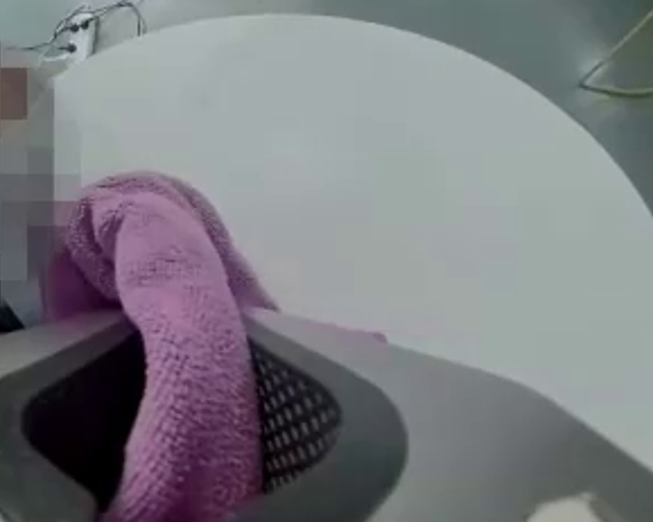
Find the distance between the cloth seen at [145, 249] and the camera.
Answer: 3.2 in
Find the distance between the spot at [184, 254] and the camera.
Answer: 3.2 in
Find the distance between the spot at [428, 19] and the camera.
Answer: 31.4 in
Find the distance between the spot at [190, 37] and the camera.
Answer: 5.8 in
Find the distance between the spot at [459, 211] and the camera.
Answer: 6.0 in
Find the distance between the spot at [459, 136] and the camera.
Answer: 5.9 in
